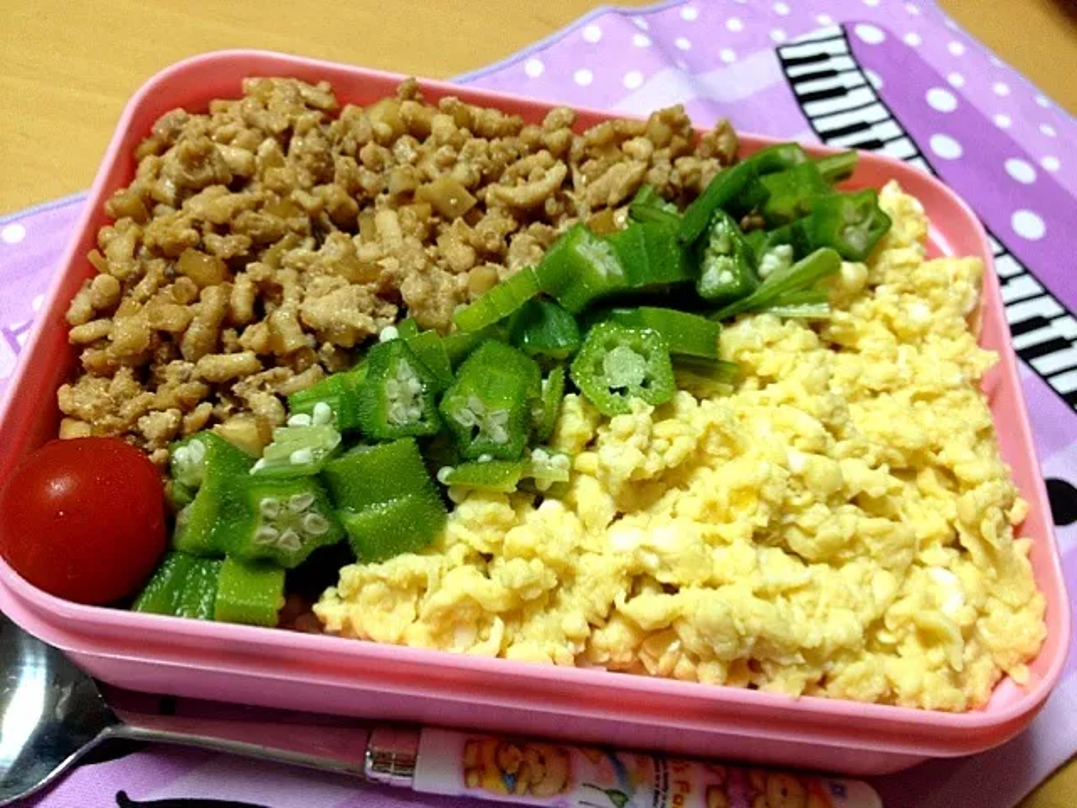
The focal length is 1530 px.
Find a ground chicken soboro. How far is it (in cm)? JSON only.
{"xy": [327, 241], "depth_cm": 25.5}
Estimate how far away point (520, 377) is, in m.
0.235
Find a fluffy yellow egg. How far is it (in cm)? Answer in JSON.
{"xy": [759, 517], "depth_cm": 23.2}
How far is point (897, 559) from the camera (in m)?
0.237
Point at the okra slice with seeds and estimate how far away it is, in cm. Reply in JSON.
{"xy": [211, 487], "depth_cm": 22.4}
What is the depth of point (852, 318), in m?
0.263
